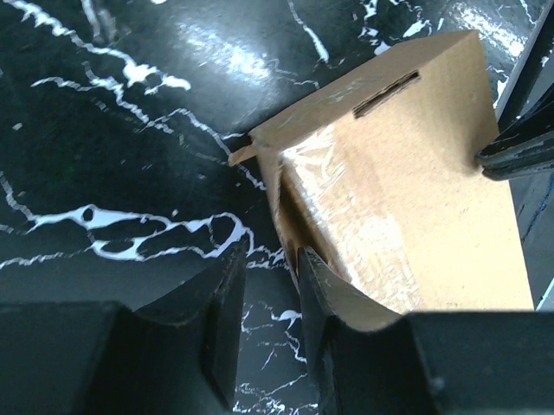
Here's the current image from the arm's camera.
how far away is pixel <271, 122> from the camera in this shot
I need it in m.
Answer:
It's 0.156m away.
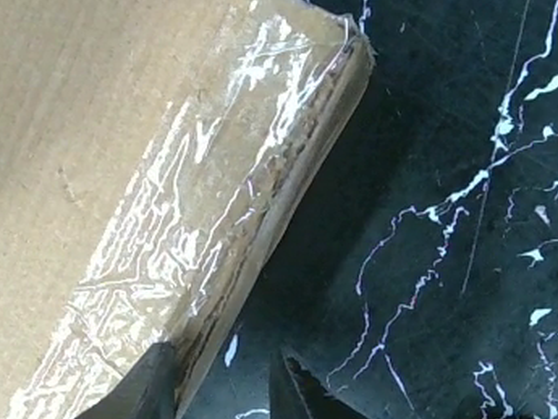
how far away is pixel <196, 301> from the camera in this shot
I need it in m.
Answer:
It's 0.140m away.
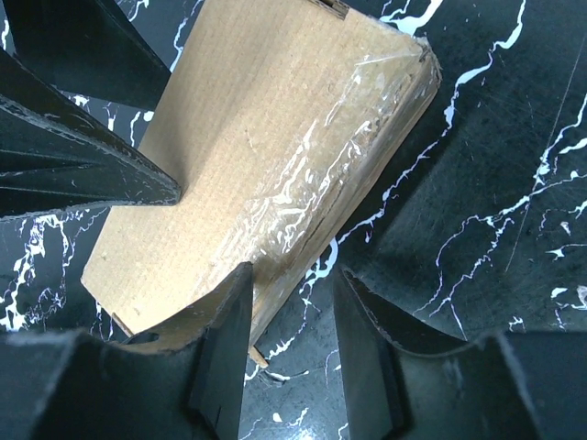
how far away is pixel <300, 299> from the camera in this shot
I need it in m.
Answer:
It's 0.197m away.
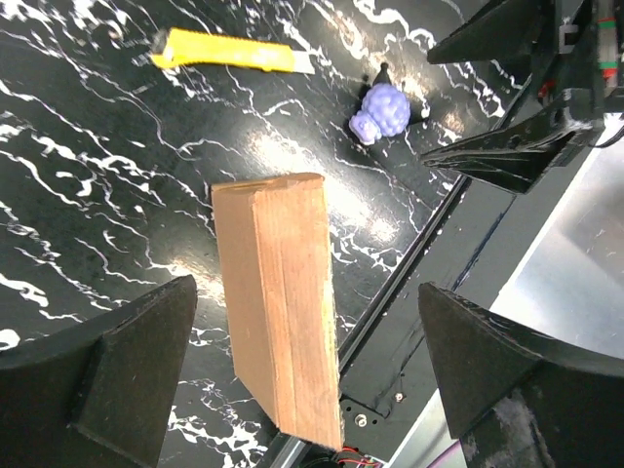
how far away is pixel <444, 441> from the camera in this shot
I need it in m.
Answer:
It's 0.489m away.
